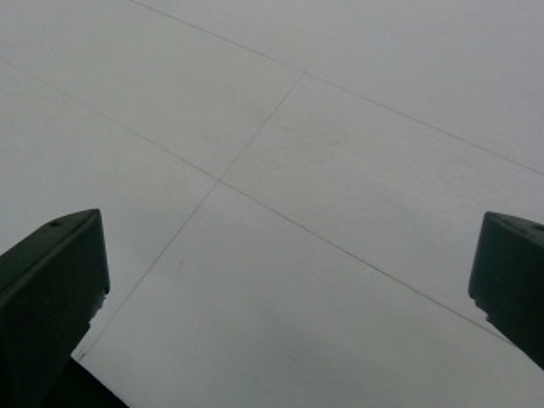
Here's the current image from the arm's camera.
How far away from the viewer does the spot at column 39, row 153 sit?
About 21.0 cm from the camera.

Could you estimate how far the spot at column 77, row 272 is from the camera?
Around 7.4 cm.

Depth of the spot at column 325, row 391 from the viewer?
Depth: 15.7 cm.

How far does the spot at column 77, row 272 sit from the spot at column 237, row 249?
The distance is about 11.3 cm.

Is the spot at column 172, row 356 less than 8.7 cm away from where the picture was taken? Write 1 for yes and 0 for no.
0

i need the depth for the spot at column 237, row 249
Looks like 18.5 cm.

